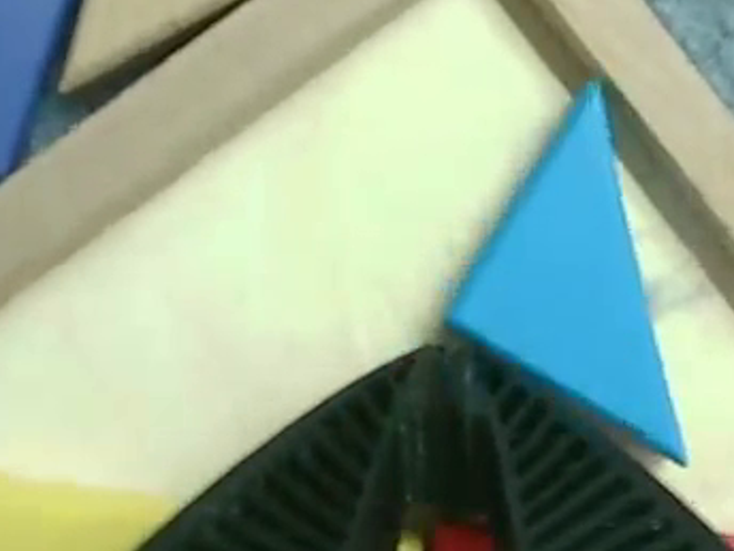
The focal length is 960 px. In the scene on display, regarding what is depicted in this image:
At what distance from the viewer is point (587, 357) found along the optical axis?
114 millimetres

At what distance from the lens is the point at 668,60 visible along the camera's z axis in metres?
0.113

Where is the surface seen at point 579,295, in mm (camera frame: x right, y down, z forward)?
(25, 3, 114)

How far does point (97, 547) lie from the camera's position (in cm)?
11.9

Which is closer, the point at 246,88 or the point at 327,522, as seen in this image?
the point at 327,522

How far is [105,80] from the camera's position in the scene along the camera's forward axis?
124 mm

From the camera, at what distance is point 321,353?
12.2cm

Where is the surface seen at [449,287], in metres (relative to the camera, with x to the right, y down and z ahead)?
(0.010, 0.002, 0.121)

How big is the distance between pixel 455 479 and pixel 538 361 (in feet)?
0.055

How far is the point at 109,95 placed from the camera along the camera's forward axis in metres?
0.126

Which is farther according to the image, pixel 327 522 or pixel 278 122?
pixel 278 122

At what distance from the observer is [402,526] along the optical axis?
0.114 metres

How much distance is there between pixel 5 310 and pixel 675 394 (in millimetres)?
82

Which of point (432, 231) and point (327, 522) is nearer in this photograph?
point (327, 522)

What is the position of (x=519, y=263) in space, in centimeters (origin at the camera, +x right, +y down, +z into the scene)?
(1.8, -0.1, 11.5)

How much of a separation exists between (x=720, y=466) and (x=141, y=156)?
3.16 inches

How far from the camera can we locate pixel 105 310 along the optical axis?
124 millimetres

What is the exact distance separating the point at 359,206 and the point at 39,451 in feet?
0.157

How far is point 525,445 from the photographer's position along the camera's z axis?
0.345ft

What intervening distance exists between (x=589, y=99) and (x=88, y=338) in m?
0.068

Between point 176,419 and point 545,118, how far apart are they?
0.059 meters
